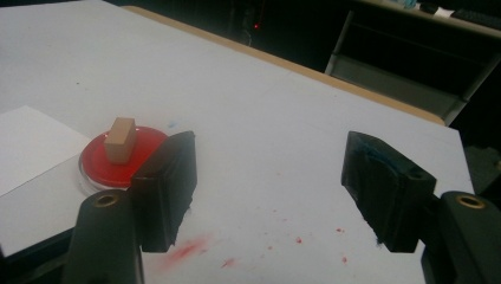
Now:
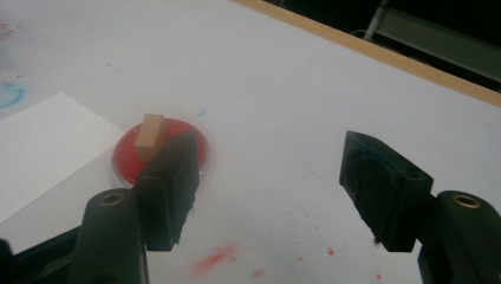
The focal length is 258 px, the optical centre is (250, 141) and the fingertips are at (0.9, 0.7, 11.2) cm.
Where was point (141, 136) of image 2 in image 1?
[111, 137]
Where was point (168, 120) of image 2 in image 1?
[138, 127]
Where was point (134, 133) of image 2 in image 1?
[103, 137]
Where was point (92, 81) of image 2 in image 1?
[61, 96]
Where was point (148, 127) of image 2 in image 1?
[118, 128]
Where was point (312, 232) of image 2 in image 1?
[281, 224]
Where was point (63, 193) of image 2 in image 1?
[22, 196]
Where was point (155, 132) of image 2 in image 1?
[126, 134]
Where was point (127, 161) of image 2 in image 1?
[95, 163]
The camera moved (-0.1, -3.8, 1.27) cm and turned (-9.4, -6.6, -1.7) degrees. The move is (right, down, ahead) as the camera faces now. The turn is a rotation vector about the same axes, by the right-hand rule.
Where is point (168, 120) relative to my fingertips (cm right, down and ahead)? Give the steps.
In image 1: (138, 127)
Lens distortion: small
Without the rotation = (138, 127) rotated by (9.4, 6.6, 1.7) degrees = (171, 82)
Disparity in y = 82 - 120 = -38 px
Pixels from centre = 82 - 141 = -59 px
Depth = (focal length * move down - pixels from centre * move ahead) / disparity = (258 * (-3.8) - (-59) * 1.27) / (-38) = (-980.4 - (-74.93)) / (-38) = -905.47 / (-38) = 23.8 cm
Right of the camera = (x - centre x) * depth / focal length = (168 - 250) * 23.8 / 258 = -7.6 cm
Down from the camera = (y - centre y) * depth / focal length = (120 - 141) * 23.8 / 258 = -1.9 cm
Offset = (right, down, depth) - fingertips = (-7.6, -1.9, 23.8) - (0.9, 0.7, 11.2) = (-8.5, -2.6, 12.6) cm
Between the fingers? no
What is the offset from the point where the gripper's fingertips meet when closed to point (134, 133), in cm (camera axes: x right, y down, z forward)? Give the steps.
In image 1: (103, 137)
Lens distortion: small
Without the rotation = (103, 137) rotated by (9.4, 6.6, 1.7) degrees = (139, 92)
Disparity in y = 92 - 133 = -41 px
Pixels from centre = 92 - 141 = -49 px
Depth = (focal length * move down - pixels from centre * move ahead) / disparity = (258 * (-3.8) - (-49) * 1.27) / (-41) = (-980.4 - (-62.23)) / (-41) = -918.17 / (-41) = 22.4 cm
Right of the camera = (x - centre x) * depth / focal length = (134 - 250) * 22.4 / 258 = -10.1 cm
Down from the camera = (y - centre y) * depth / focal length = (133 - 141) * 22.4 / 258 = -0.7 cm
Offset = (right, down, depth) - fingertips = (-10.1, -0.7, 22.4) - (0.9, 0.7, 11.2) = (-11.0, -1.4, 11.2) cm
Between the fingers? no
